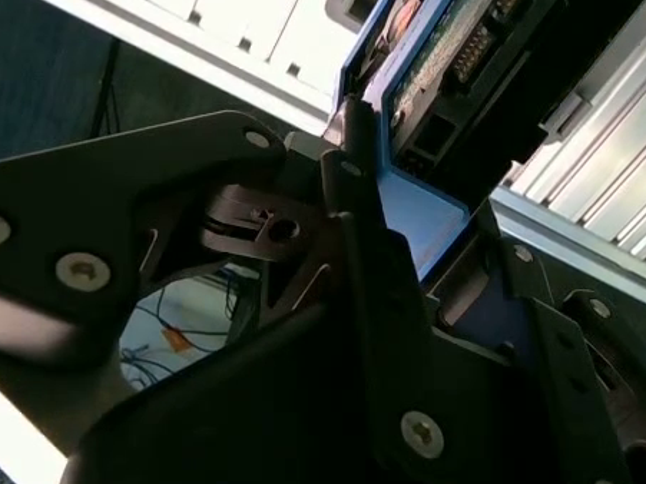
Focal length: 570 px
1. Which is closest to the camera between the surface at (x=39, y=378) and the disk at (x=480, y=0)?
the surface at (x=39, y=378)
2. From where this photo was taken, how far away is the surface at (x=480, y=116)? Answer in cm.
Its depth is about 12.7 cm.
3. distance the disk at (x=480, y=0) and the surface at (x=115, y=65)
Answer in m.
Roughly 1.177 m.
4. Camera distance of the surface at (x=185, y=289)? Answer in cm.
It's roughly 145.8 cm from the lens.
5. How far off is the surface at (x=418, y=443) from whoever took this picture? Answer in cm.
Depth: 6.9 cm.
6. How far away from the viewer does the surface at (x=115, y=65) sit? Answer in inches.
I'd estimate 45.7 in.
